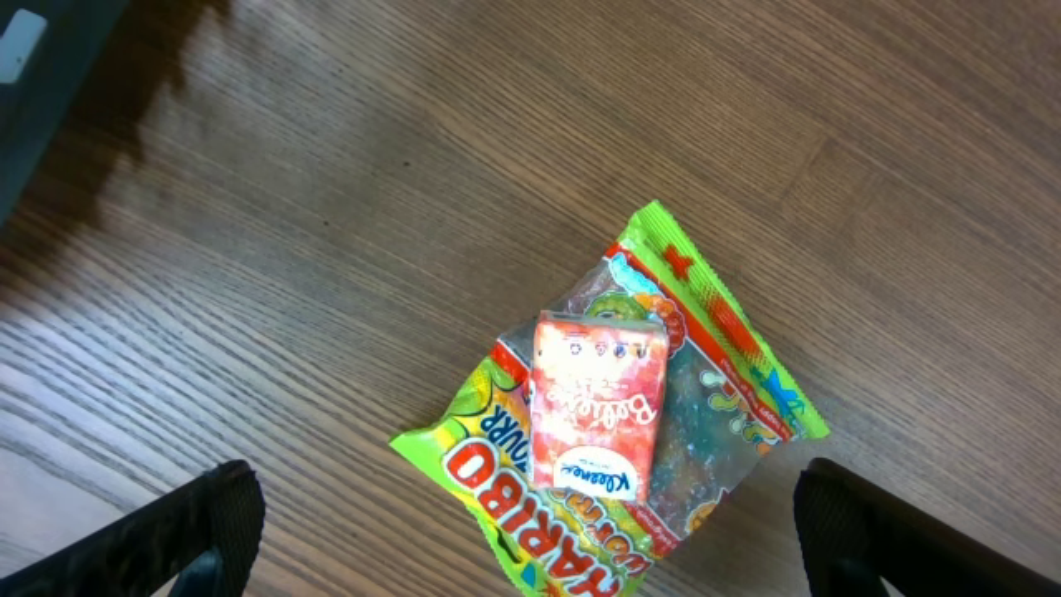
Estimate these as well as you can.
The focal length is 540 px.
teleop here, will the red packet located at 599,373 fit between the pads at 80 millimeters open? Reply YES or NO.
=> YES
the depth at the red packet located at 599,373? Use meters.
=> 0.210
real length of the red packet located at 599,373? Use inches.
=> 2.9
